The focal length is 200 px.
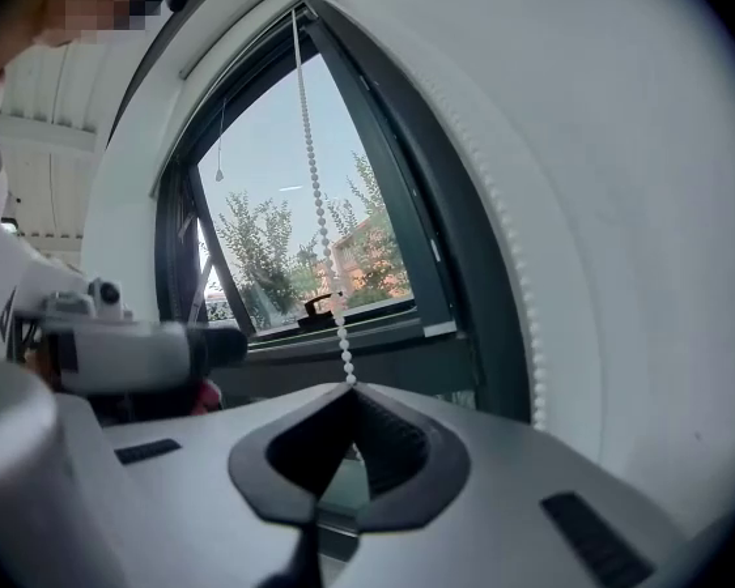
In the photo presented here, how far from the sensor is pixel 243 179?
0.50 m

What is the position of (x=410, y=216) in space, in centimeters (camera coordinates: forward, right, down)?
(19.0, 4.4, -7.9)

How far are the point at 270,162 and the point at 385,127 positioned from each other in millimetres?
441

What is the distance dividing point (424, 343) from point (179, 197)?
88.5 cm

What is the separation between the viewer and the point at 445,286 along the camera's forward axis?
0.18 m

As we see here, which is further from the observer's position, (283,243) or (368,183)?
(283,243)

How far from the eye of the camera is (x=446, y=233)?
0.515 feet

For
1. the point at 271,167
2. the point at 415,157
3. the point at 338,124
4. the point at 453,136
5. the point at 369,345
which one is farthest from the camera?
the point at 271,167

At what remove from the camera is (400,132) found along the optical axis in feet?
0.56

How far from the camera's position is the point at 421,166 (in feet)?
0.51

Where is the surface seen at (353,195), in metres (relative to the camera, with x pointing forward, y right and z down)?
(0.417, -0.030, -0.225)

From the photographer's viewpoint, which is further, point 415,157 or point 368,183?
point 368,183

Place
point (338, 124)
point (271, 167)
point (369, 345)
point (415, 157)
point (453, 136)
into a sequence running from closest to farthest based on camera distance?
point (453, 136), point (415, 157), point (369, 345), point (338, 124), point (271, 167)

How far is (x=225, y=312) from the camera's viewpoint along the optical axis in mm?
619

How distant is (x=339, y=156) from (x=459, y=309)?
432mm

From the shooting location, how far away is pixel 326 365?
0.838ft

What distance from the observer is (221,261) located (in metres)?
0.60

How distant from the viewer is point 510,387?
132 millimetres

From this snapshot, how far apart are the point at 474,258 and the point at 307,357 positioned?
8.87 inches

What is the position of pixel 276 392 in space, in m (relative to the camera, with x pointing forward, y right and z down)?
(0.293, -0.151, 0.168)

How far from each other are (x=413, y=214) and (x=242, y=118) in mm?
745

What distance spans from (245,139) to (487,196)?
73.5cm

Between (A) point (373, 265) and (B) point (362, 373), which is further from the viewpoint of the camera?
(A) point (373, 265)
